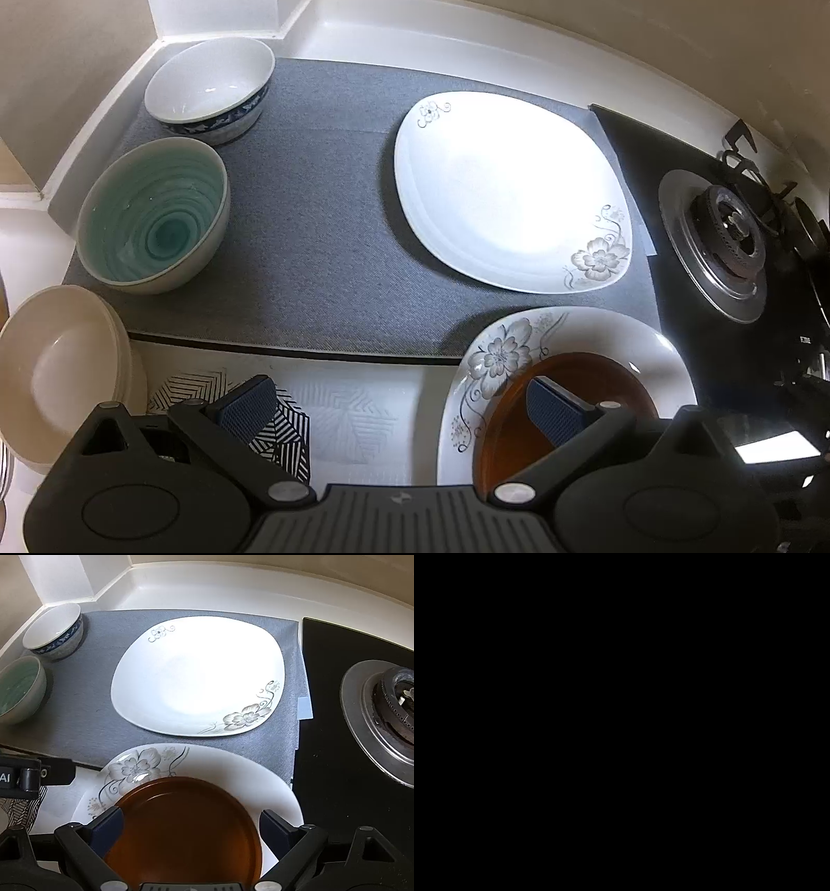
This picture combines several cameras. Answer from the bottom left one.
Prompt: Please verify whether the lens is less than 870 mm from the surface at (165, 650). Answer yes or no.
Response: yes

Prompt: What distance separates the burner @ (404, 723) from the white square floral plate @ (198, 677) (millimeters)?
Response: 266

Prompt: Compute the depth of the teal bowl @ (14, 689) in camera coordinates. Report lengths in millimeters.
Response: 359

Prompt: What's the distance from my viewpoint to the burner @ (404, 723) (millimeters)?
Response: 245

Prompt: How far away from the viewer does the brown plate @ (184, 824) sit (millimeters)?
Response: 235

